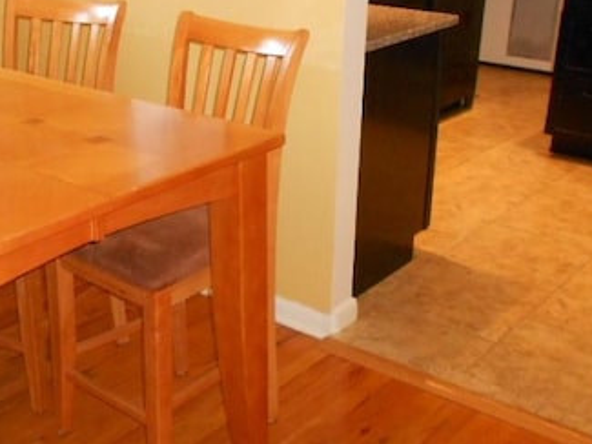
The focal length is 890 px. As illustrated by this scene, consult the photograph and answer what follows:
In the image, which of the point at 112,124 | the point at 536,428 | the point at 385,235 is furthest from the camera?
the point at 385,235

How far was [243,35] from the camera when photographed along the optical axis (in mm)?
2133

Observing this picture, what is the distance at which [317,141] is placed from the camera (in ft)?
8.64

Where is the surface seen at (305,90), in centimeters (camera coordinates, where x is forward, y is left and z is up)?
(260, -2, 38)

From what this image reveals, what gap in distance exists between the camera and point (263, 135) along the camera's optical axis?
6.03ft

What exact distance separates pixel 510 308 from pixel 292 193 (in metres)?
0.87

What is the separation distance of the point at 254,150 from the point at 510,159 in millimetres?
2900

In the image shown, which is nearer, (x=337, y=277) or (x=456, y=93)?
(x=337, y=277)

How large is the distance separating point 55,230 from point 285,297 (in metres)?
1.52

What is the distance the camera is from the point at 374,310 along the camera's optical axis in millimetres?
2984

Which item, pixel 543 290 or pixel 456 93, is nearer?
pixel 543 290

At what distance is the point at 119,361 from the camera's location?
2616 mm

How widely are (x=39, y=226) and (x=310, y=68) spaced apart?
1.33 m

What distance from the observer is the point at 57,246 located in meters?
1.46

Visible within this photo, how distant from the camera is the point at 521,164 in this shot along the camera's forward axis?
4.38 m

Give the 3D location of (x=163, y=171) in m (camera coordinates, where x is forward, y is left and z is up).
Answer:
(1.62, 0.24, 0.09)

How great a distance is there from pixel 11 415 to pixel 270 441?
0.70 meters

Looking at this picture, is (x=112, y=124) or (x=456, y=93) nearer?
(x=112, y=124)

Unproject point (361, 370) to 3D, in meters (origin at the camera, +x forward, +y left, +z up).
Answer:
(2.64, -0.19, -0.44)

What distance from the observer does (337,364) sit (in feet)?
8.73

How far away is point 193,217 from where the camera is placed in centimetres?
218

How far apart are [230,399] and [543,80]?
14.3ft

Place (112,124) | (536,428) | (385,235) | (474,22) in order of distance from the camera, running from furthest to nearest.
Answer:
(474,22), (385,235), (536,428), (112,124)
